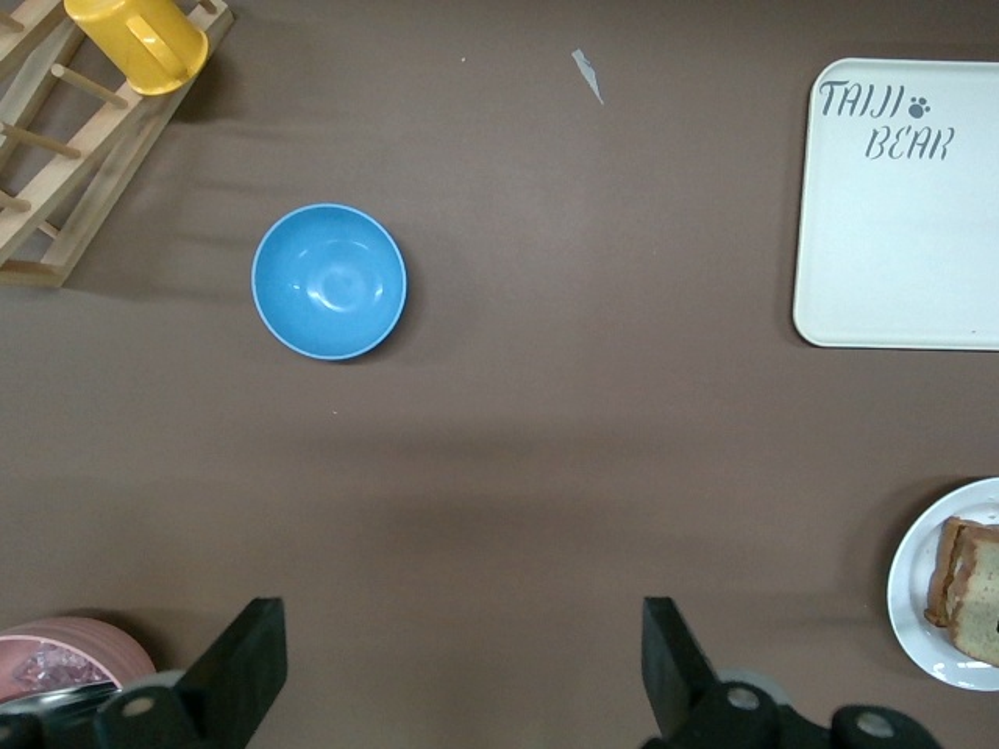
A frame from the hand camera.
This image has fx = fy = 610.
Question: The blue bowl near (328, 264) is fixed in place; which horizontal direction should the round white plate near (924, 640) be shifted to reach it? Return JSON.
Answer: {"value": "left"}

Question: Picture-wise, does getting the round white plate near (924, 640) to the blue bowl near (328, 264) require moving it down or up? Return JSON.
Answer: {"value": "up"}

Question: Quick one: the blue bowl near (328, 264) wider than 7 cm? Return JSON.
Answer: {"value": true}

